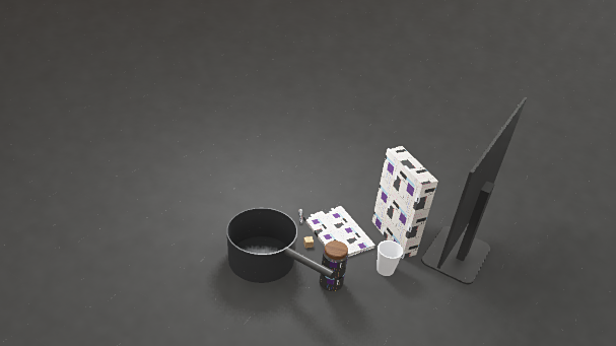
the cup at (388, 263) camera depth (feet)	5
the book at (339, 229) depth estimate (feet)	5
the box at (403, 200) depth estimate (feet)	5
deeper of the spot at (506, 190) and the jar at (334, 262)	spot at (506, 190)
